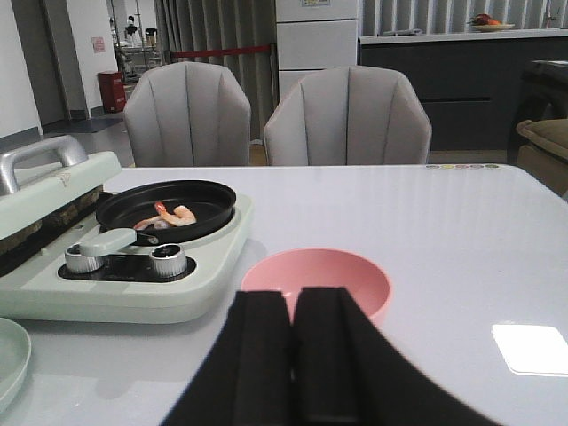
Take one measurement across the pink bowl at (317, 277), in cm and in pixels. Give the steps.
True span ≈ 13.6 cm
Opposite edges: (242, 281), (391, 287)
Span in pixels = sqrt((391 - 242)^2 + (287 - 281)^2) = 149 px
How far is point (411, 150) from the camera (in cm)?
121.9
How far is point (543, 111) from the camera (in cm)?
180.7
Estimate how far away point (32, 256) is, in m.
0.454
